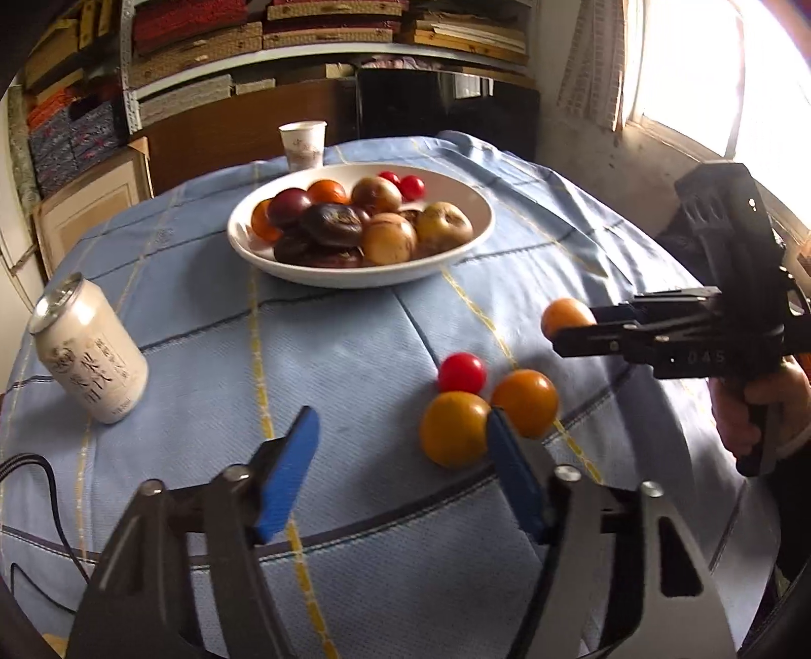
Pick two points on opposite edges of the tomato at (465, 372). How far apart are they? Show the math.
Physical size: about 2.7 cm
Edge pixels: (438, 371), (487, 374)
Size in pixels = sqrt((487 - 438)^2 + (374 - 371)^2) = 49 px
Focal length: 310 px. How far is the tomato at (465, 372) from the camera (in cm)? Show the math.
Distance = focal length * physical size / size in pixels = 310 * 2.7 / 49 = 17.1 cm
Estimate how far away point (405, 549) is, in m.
0.118
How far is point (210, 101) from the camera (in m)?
0.776
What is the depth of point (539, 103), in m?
1.154
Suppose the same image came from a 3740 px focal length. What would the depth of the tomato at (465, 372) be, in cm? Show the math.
Distance = focal length * physical size / size in pixels = 3740 * 2.7 / 49 = 206.1 cm
